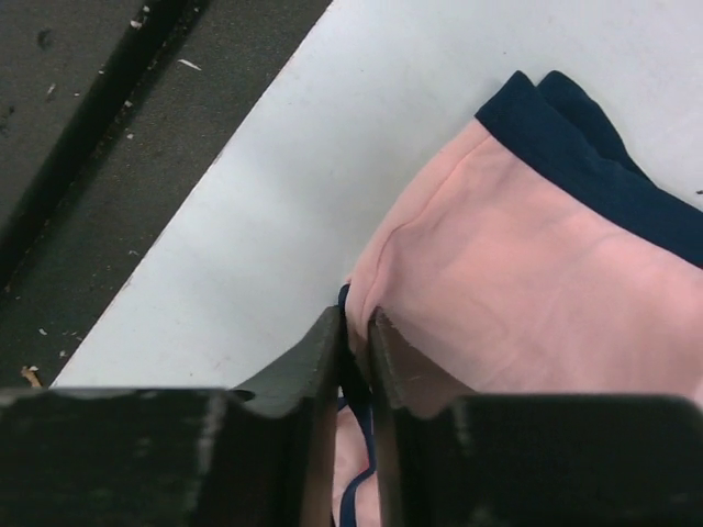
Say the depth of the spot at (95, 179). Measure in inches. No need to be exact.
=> 5
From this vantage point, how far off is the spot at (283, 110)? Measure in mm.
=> 127
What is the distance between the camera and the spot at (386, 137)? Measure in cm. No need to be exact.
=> 13
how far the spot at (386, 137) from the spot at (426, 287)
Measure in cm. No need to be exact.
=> 5
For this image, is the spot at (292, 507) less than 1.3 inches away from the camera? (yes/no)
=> no
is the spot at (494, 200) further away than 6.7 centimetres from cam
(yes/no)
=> yes
